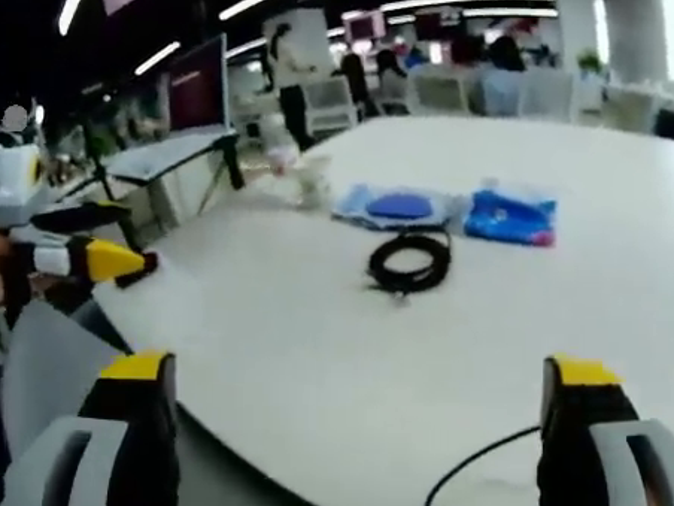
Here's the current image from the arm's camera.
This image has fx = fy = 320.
how far behind point [376, 242], depth-wise, is point [251, 167]? [mm] Just the number.
Answer:
3228
Is point [598, 235] farther from the camera than point [513, 52], or is it the other way around?
Answer:
point [513, 52]
Is point [172, 203] more distant from the camera than 810 millimetres?
Answer:
yes
How do point [151, 378] and point [537, 212] compare, which is closer to the camera?
Answer:
point [151, 378]
Estimate the real-world distance between point [376, 242] and point [251, 167]. [mm] Just the number.
Answer:
3561
